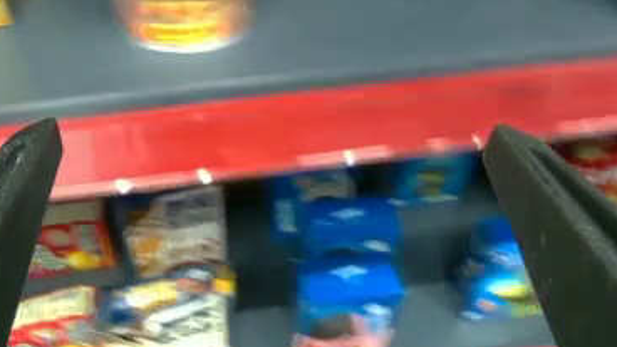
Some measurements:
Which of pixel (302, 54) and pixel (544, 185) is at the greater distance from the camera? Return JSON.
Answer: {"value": "pixel (302, 54)"}
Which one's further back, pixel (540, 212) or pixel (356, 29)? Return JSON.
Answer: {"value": "pixel (356, 29)"}
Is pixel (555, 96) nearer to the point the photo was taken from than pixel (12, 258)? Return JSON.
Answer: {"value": false}
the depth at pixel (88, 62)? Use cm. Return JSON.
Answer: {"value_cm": 29.1}
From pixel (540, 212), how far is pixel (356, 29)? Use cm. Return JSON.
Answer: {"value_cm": 23.9}
